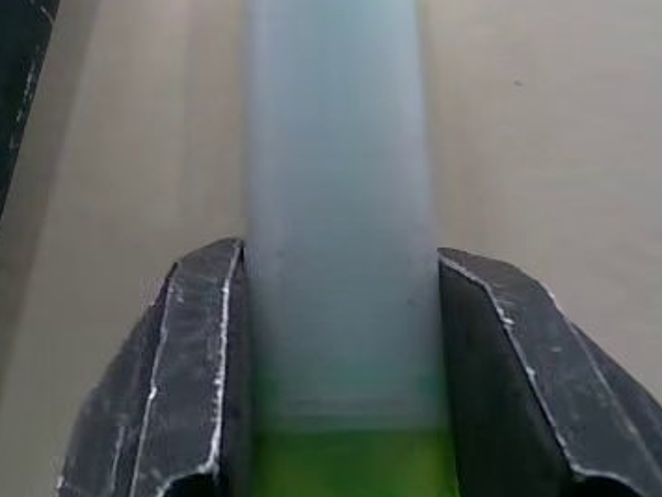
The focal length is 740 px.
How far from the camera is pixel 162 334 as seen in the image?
0.07 m

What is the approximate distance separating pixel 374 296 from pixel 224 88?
0.04 m

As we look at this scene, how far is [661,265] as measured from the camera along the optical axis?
0.11m

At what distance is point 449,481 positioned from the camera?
85 mm

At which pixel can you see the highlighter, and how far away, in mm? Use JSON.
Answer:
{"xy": [326, 151], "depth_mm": 89}

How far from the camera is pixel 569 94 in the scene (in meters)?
0.12

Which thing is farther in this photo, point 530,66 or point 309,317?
point 530,66

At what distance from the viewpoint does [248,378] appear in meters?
0.08

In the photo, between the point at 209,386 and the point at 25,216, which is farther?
the point at 25,216

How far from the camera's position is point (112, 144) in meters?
0.11

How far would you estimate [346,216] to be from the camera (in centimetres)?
8.7

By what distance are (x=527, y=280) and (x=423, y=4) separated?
53 millimetres

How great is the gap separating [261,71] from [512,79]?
43 millimetres

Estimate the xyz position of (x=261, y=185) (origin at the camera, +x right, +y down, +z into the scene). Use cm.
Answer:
(-0.9, -0.8, 8.9)

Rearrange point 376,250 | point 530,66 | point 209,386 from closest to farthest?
point 209,386
point 376,250
point 530,66

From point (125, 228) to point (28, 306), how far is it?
0.02 m

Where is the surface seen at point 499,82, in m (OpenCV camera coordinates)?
(0.026, -0.026, 0.114)

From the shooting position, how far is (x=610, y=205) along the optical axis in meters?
0.11
